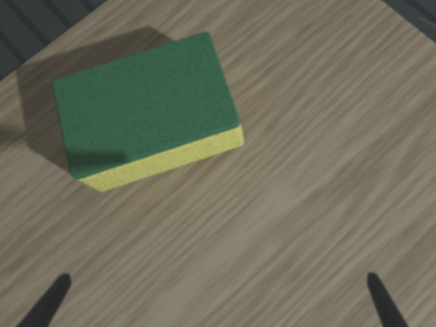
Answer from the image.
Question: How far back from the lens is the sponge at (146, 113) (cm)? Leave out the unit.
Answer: 23.3

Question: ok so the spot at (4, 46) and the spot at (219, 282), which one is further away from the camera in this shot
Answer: spot at (4, 46)

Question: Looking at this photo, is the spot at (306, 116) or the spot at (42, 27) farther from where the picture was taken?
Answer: spot at (42, 27)

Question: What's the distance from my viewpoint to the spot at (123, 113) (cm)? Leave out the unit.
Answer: 23.5

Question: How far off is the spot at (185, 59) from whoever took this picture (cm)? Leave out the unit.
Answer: 24.0

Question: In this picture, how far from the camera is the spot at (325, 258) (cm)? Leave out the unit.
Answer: 23.7

